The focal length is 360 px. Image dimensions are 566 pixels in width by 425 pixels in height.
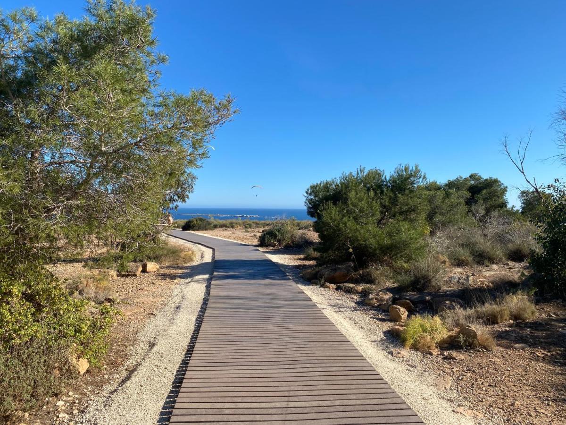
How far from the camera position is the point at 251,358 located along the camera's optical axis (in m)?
5.39

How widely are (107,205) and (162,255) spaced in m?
13.4

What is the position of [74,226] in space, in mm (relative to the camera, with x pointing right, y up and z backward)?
(-2468, -165, -4297)

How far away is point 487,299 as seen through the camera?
827cm

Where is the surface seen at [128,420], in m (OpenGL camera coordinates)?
(-1.68, -2.26, -3.94)

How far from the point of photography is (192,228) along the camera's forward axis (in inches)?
1736

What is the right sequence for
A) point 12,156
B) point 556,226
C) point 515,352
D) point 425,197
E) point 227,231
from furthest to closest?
point 227,231
point 425,197
point 556,226
point 515,352
point 12,156

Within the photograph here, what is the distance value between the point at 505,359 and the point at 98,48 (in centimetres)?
751

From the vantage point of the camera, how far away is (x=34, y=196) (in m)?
3.97

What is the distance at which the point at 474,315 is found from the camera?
7250 millimetres

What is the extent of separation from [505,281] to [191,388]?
8.84 metres

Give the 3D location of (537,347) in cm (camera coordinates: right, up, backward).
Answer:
(416, -220, -592)

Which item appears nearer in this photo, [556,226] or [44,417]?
[44,417]

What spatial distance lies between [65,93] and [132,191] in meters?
1.48

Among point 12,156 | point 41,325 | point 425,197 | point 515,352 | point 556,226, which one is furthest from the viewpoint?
point 425,197

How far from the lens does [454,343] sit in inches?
248

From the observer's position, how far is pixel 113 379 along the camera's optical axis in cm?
505

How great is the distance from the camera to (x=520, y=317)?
733 centimetres

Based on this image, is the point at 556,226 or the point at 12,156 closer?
the point at 12,156

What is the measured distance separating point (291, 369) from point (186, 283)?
8.23 meters

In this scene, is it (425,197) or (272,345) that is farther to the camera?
(425,197)

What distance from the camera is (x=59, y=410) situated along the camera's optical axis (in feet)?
13.8

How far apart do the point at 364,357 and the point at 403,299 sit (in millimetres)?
4182
